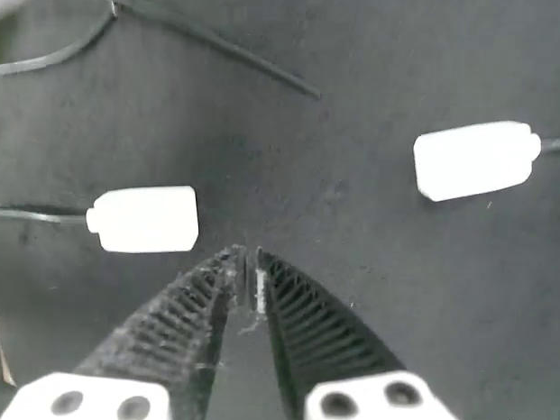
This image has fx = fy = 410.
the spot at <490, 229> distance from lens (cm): 23.1
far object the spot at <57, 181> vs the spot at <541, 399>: spot at <541, 399>
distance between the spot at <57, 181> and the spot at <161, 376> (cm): 17.4
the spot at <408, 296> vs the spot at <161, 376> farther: spot at <408, 296>
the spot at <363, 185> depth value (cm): 22.2
